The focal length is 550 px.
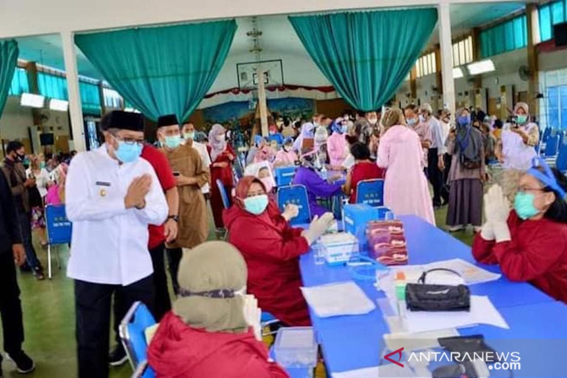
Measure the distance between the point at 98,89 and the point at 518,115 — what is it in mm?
15158

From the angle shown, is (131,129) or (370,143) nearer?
(131,129)

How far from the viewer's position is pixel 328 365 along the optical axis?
5.08ft

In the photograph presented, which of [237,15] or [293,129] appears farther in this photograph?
[293,129]

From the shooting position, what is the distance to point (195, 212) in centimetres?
432

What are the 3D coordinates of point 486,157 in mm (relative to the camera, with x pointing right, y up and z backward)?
(2476, 388, -6664)

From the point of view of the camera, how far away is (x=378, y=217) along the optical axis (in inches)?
111

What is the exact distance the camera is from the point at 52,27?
691cm

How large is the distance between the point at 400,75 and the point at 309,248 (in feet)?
17.2

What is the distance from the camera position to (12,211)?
3059 millimetres

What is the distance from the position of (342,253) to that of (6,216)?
187 cm

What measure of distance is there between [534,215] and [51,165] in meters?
7.68

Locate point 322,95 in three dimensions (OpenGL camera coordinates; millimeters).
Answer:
(1481, 3546, -20797)

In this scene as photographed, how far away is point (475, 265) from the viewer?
2.30 meters

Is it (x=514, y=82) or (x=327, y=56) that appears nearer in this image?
(x=327, y=56)

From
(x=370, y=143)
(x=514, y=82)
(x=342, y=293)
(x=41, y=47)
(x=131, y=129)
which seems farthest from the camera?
(x=514, y=82)

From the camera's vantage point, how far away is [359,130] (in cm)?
686

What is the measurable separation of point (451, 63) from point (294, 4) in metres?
2.23

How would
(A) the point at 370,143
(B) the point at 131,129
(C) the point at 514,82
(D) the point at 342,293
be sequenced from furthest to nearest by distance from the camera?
(C) the point at 514,82
(A) the point at 370,143
(B) the point at 131,129
(D) the point at 342,293

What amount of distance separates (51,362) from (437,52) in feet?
53.3

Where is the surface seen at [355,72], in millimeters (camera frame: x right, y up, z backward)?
(975, 1592, -7453)

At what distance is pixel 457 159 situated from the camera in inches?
229

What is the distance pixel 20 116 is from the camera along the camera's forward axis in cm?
1475
